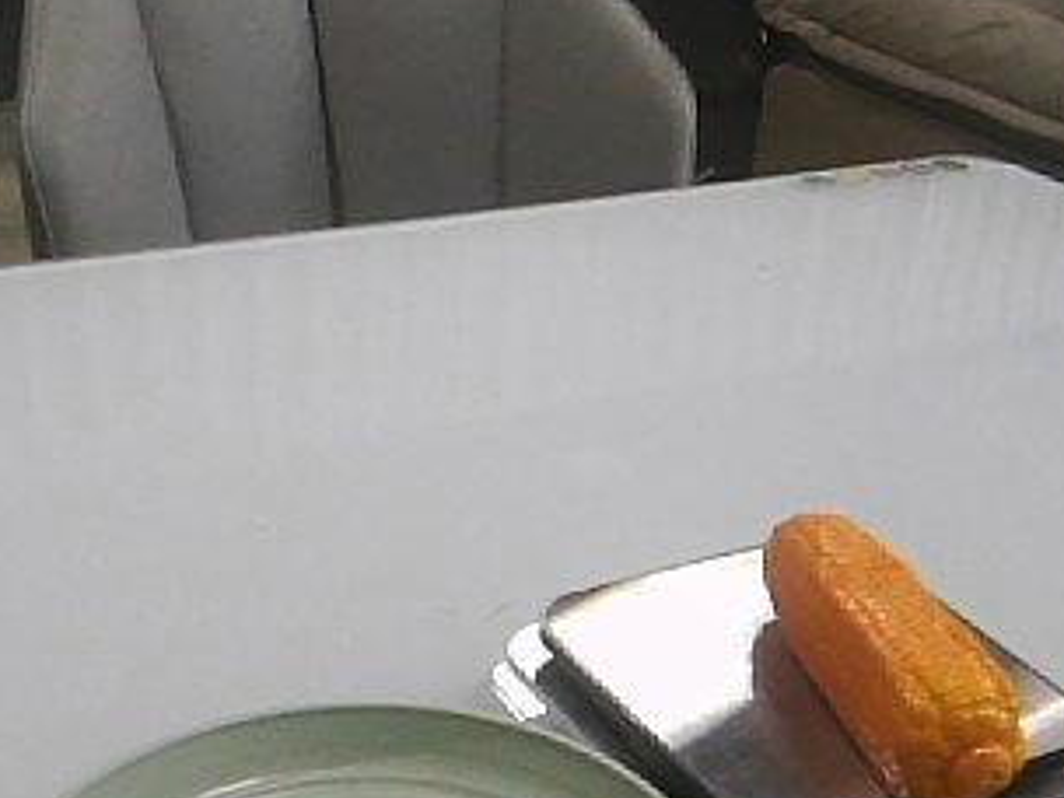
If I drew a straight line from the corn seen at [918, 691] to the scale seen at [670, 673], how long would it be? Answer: 91 mm.
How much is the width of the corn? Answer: 44 mm.
